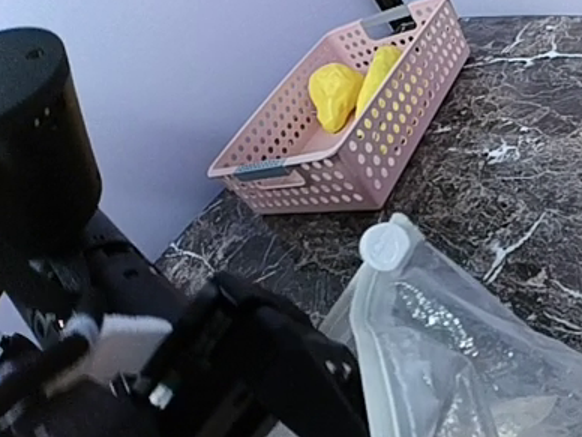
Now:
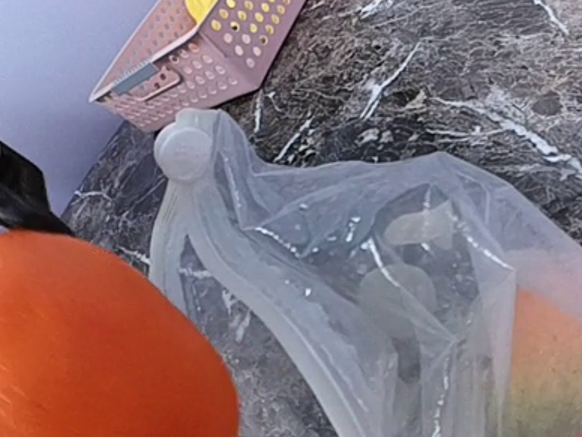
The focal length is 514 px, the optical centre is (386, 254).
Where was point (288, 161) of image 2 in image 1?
hidden
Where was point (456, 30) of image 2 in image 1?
[580, 211]
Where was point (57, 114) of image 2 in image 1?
[163, 165]
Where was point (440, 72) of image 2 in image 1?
[561, 254]
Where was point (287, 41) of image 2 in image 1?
[411, 163]
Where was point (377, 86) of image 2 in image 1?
[501, 249]
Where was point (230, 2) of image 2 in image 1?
[367, 122]
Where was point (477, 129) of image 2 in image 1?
out of view
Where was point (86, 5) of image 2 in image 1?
[206, 63]
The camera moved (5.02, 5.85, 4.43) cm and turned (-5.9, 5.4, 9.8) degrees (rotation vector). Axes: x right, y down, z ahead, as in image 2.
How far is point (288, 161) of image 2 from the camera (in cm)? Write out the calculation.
Match in image 1: hidden, so can't triangulate
Depth by eye ≈ 33.8 cm
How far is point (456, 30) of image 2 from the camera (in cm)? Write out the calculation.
Match in image 1: (580, 211)
Lens distortion: too large to triangulate
Depth by eye ≈ 31.3 cm
